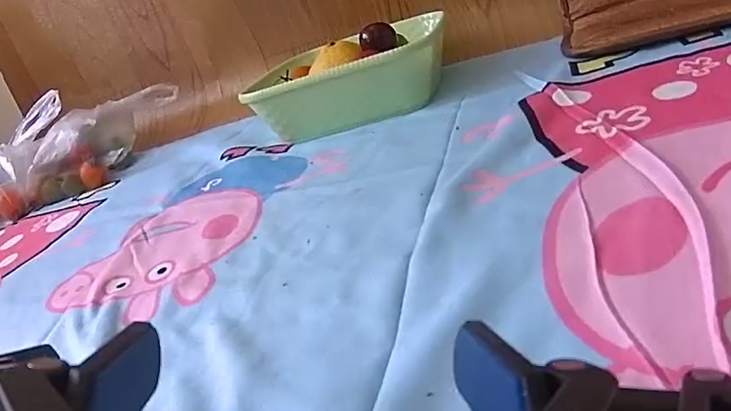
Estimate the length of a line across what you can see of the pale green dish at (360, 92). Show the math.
Real size: about 15.2 cm
Edge pixels: (256, 114), (441, 53)
Apparent size = sqrt((441 - 256)^2 + (114 - 53)^2) = 195 px
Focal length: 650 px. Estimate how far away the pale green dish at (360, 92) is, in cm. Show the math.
Distance = focal length * real size / apparent size = 650 * 15.2 / 195 = 50.7 cm
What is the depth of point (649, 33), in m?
0.395
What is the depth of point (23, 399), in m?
0.080
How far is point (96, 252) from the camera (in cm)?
46.2
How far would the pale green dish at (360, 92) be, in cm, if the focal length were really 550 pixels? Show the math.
Distance = focal length * real size / apparent size = 550 * 15.2 / 195 = 42.9 cm
